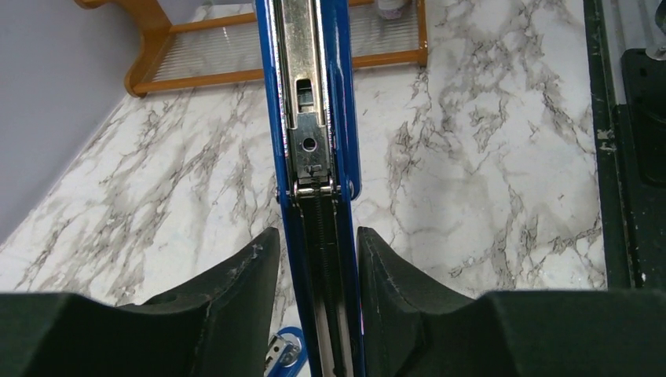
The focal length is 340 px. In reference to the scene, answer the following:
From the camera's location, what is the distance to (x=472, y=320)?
42 millimetres

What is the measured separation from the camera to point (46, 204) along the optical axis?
1.618ft

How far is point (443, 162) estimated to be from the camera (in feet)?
1.284

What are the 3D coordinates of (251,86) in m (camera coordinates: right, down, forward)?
(-0.135, -0.169, 0.543)

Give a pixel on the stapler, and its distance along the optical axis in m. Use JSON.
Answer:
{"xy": [310, 94], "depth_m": 0.110}

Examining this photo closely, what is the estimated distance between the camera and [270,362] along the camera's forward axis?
29.9cm

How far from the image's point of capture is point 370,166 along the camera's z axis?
1.341ft

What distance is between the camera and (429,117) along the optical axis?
0.432 meters

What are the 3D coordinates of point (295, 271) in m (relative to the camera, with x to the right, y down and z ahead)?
(-0.015, 0.029, 0.124)

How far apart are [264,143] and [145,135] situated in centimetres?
21.3

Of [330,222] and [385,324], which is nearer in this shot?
[385,324]

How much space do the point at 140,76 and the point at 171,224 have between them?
31.9 cm

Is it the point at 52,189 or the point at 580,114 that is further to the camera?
the point at 52,189

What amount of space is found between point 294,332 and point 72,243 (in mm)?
336

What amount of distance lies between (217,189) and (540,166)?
38.3 centimetres

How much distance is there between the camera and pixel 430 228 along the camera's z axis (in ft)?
1.153

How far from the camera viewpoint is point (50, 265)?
0.429m

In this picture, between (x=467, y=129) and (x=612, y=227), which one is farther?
(x=467, y=129)
